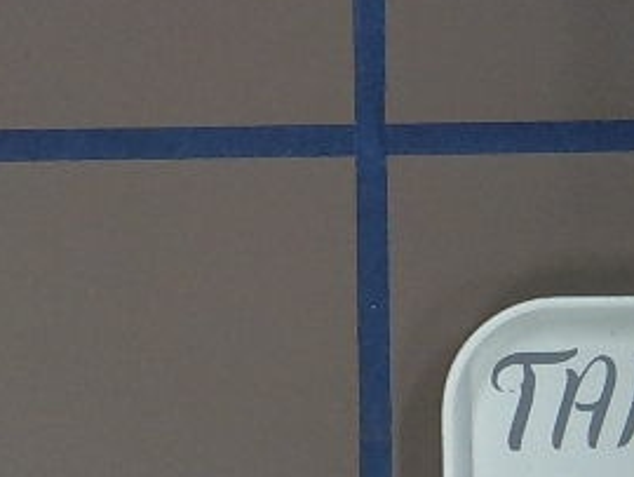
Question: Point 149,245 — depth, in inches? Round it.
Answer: ~13 in

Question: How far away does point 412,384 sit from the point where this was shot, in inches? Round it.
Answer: ~14 in

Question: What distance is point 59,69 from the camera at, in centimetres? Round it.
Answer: ~34 cm

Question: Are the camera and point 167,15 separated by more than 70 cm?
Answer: no

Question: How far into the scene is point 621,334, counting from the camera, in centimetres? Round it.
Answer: ~35 cm

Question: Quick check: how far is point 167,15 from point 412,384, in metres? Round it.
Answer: ~0.14 m

